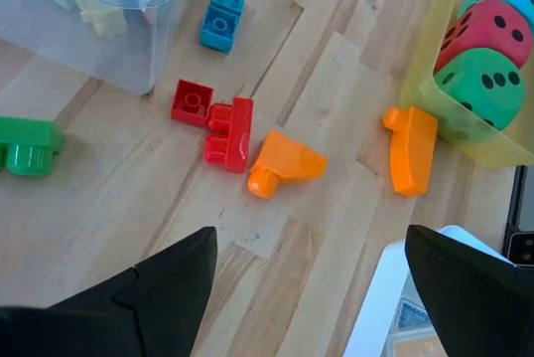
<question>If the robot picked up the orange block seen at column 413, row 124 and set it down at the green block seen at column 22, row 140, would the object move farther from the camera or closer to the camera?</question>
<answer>Closer</answer>
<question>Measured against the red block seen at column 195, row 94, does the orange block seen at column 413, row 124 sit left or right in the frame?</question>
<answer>Right</answer>
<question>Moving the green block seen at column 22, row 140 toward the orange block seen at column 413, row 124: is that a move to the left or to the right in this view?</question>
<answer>Right</answer>
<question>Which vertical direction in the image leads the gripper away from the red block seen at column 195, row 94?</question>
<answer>Down</answer>
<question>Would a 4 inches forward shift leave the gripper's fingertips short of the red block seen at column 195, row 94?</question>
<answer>Yes</answer>
